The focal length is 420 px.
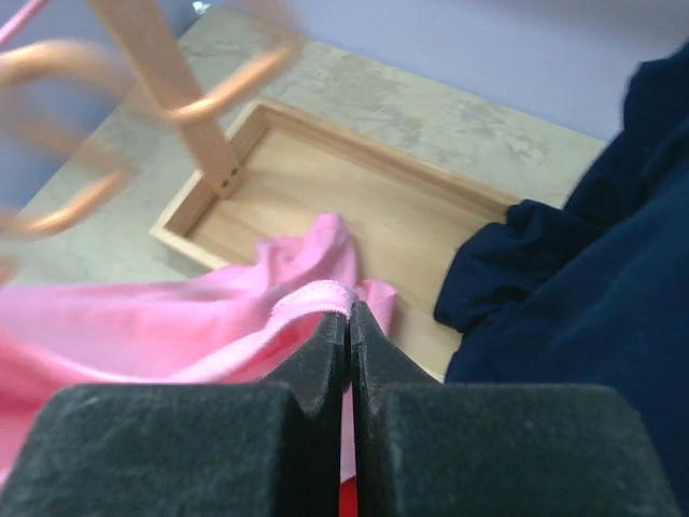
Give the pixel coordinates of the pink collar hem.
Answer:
(312, 299)

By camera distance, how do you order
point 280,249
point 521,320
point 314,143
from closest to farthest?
1. point 521,320
2. point 280,249
3. point 314,143

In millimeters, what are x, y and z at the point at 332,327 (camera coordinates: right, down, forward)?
(-5, 17, 114)

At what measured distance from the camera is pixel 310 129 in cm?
56.0

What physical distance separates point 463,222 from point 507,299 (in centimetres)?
14.1

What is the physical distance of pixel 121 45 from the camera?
335 mm

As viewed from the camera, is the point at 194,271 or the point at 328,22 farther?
the point at 328,22

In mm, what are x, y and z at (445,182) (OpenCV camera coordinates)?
(112, -98, 505)

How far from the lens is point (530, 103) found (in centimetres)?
57.5

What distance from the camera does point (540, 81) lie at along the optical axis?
21.28 inches

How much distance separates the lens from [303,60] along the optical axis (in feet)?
2.15

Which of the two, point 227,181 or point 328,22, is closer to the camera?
point 227,181

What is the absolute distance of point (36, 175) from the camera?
614 mm

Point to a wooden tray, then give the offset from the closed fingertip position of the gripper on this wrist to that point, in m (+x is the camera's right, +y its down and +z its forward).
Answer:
(355,205), offset (0.006, -0.092, 0.395)

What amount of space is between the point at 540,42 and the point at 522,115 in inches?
4.13

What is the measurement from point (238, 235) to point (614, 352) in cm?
44.1

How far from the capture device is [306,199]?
21.78 inches

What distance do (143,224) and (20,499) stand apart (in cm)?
59.5

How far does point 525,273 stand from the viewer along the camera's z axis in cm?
42.0
